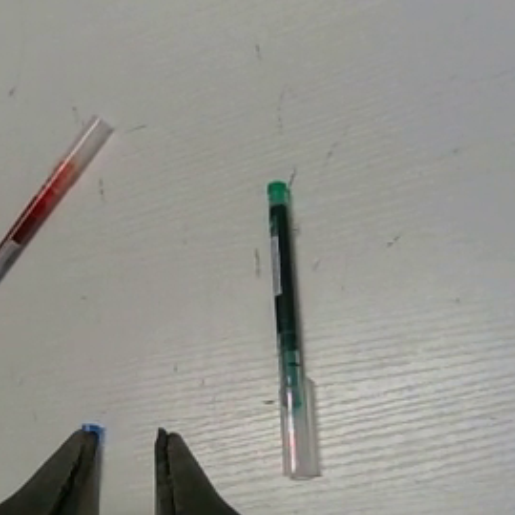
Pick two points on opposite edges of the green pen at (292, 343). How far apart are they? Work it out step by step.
Physical size ≈ 14.3 cm
Edge pixels: (281, 181), (302, 478)
Apparent size = √((302 − 281)² + (478 − 181)²) = 298 px
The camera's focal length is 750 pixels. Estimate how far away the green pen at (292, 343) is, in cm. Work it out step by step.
Depth = focal length × physical size ÷ apparent size = 750 × 14.3 ÷ 298 = 36.0 cm
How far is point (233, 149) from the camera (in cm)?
38.5
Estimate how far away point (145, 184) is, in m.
0.402
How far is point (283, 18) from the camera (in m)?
0.390
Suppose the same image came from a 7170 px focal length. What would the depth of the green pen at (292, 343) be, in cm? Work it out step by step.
Depth = focal length × physical size ÷ apparent size = 7170 × 14.3 ÷ 298 = 344.1 cm
